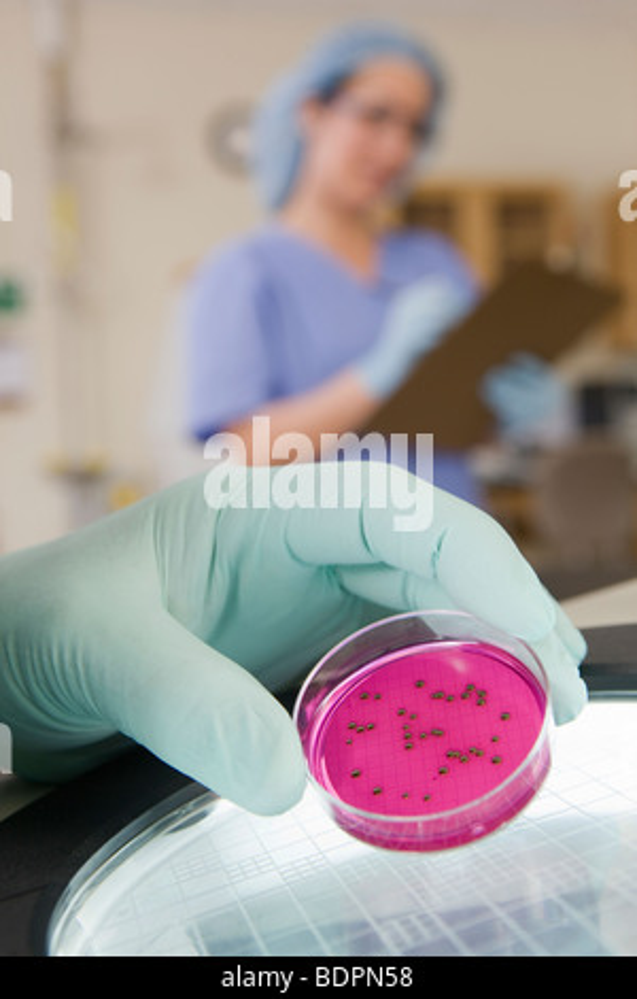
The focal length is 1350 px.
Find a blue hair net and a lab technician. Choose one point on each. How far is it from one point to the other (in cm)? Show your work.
Blue hair net: at (321, 83), depth ≈ 163.5 cm
Lab technician: at (338, 262), depth ≈ 162.6 cm
Gap in the image plane ≈ 21.8 cm
Depth gap = 163.5 - 162.6 = 0.9 cm
Total distance = √(gap in the image plane² + depth gap²) = √(21.8² + 0.9²) = 21.8 cm
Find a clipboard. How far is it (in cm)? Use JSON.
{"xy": [489, 345], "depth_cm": 145.9}
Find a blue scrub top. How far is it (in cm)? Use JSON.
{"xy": [298, 324], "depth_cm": 157.0}
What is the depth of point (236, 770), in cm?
75.8
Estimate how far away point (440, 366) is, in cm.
145.5
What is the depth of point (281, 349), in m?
1.573
